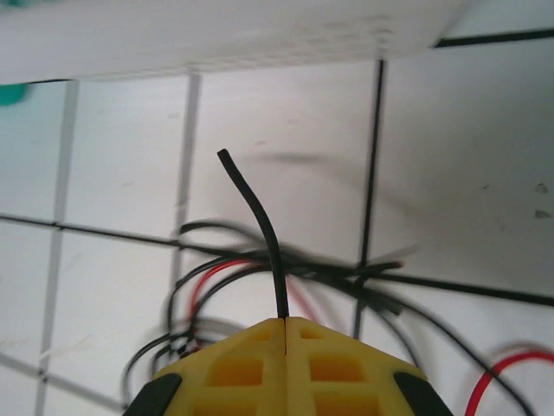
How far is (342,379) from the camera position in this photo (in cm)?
7.2

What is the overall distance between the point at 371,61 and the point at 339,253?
0.286 ft

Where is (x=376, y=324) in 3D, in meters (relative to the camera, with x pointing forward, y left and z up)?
(0.147, -0.043, -0.049)

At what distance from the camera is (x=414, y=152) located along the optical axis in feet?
0.472

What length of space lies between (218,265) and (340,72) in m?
0.111

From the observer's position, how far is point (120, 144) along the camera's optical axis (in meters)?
0.207

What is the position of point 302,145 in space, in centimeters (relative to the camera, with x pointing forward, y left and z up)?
(16.3, -1.2, 3.2)

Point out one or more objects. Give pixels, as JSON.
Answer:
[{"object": "black cable", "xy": [269, 233]}]

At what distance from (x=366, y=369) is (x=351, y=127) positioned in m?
0.114

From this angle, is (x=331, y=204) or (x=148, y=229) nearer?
(x=331, y=204)

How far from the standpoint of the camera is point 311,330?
81mm

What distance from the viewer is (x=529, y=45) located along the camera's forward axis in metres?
0.130

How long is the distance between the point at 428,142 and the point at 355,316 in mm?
81

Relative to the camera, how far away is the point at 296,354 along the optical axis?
7.0 centimetres

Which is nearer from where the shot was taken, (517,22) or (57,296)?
(517,22)

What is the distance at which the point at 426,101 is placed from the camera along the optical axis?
0.143 metres

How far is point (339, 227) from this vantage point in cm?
15.5

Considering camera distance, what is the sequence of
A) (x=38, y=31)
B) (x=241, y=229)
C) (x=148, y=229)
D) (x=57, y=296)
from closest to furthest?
(x=38, y=31), (x=241, y=229), (x=148, y=229), (x=57, y=296)
